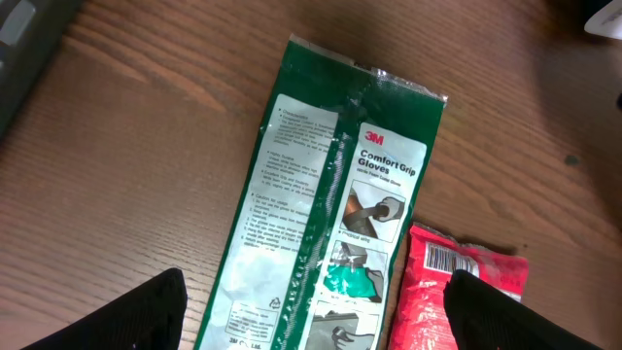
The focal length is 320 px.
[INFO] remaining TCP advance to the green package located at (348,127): 0.168 meters
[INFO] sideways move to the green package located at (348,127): 0.028 meters right
